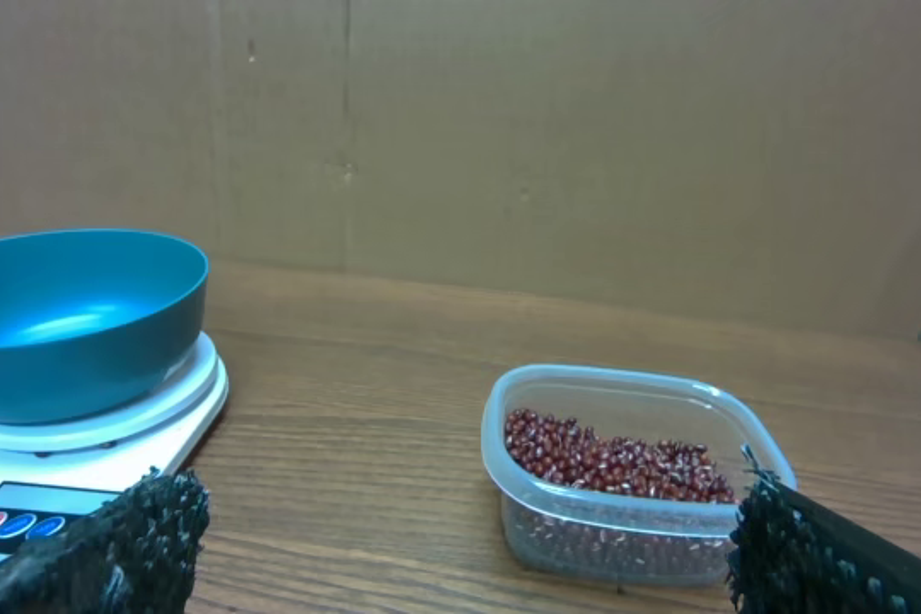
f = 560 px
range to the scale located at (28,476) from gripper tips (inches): 12.5
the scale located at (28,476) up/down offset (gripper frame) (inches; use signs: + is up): -5.3
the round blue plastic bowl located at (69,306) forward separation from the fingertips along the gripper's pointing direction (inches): 11.5
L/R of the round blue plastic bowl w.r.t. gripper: left
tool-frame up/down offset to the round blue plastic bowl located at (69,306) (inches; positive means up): -3.8
